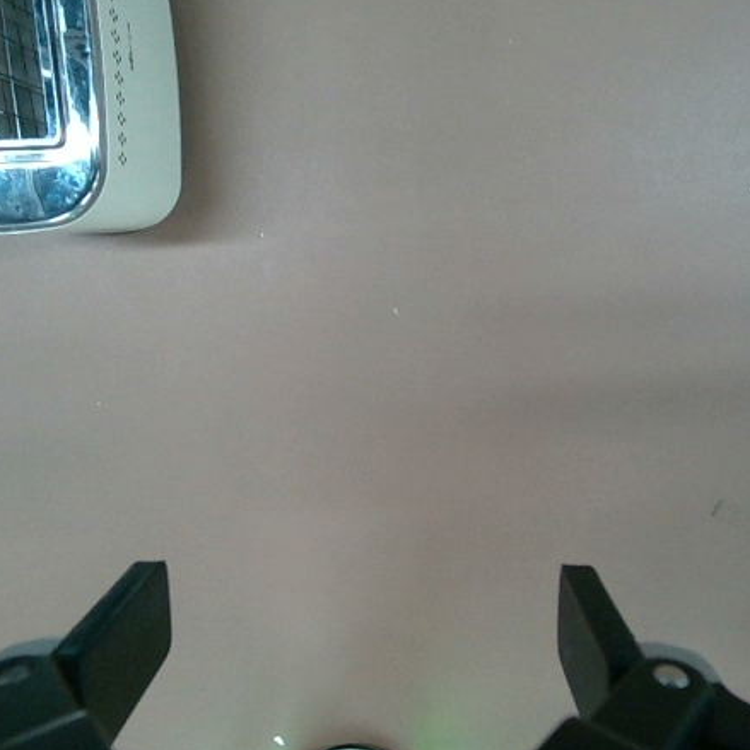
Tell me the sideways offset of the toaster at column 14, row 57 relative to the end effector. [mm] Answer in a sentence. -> The left/right displacement of the toaster at column 14, row 57 relative to the tool tip is 247 mm to the left.
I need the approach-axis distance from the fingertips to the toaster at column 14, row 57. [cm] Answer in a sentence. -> Projected onto the approach axis, the distance from the fingertips to the toaster at column 14, row 57 comes to 28.7 cm.
